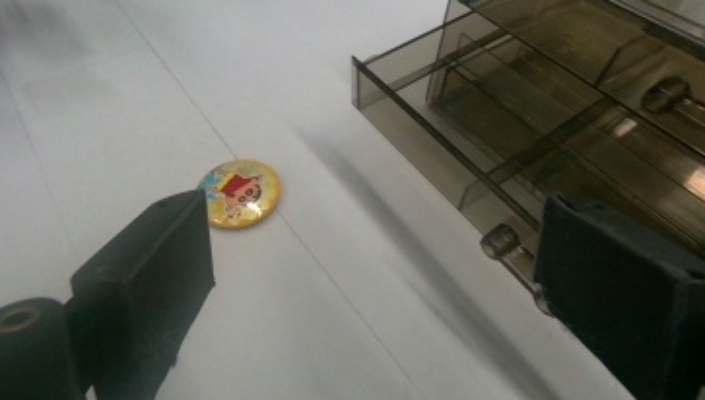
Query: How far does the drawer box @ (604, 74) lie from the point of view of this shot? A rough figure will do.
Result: Its depth is about 16cm.
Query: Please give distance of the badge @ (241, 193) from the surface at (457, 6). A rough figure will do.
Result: Roughly 14cm in a straight line.
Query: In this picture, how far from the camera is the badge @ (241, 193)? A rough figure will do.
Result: Close to 21cm.
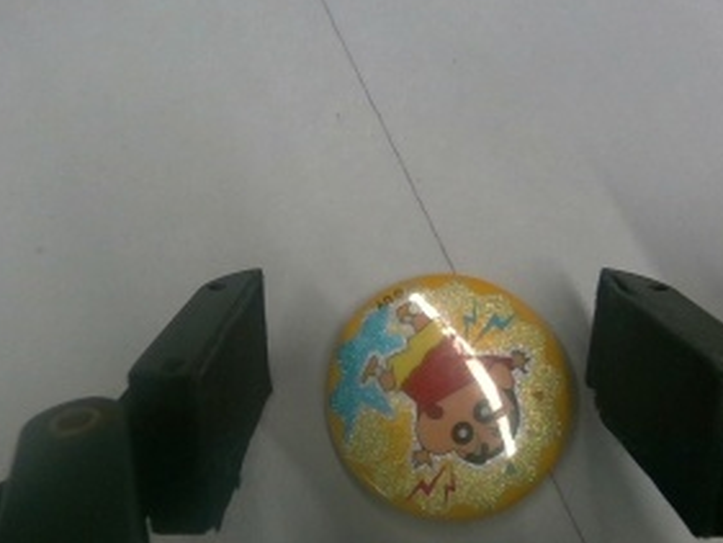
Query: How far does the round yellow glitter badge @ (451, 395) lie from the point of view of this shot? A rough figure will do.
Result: Its depth is about 10cm.
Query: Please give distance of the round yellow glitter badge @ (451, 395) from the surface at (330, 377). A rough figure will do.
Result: Roughly 2cm in a straight line.
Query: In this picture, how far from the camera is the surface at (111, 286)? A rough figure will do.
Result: Close to 11cm.
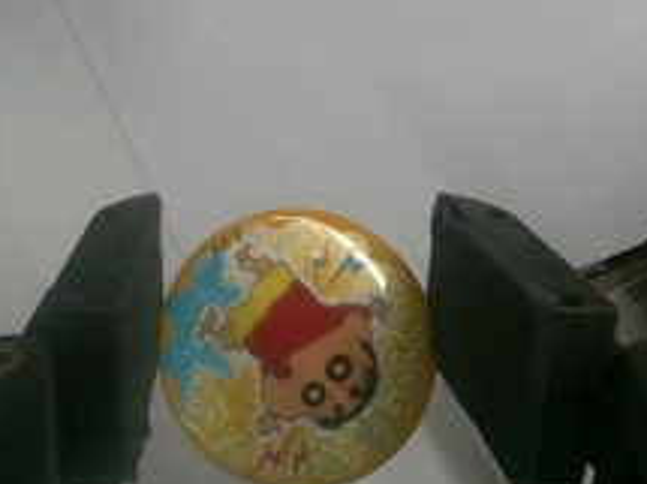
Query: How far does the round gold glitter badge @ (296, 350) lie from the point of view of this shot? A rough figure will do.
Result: Its depth is about 8cm.
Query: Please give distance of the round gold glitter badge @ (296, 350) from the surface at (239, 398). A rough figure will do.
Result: Roughly 1cm in a straight line.
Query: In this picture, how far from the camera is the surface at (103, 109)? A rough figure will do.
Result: Close to 22cm.
